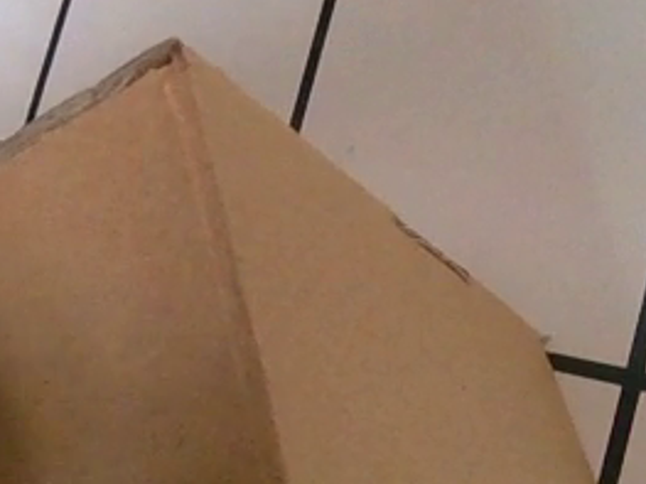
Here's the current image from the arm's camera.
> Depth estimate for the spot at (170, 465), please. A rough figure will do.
9 centimeters or so.
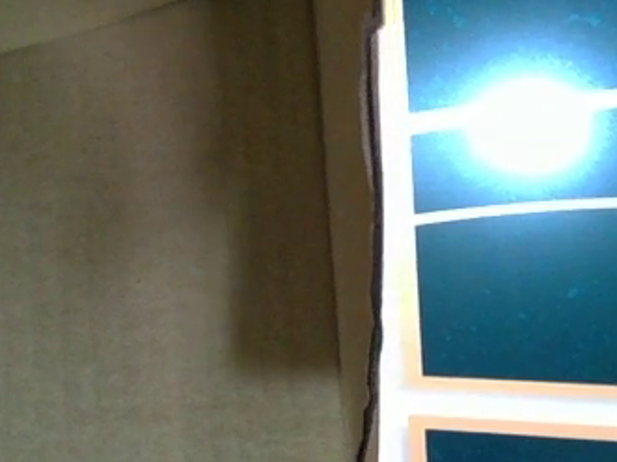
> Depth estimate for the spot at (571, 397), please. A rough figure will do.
44 centimeters or so.
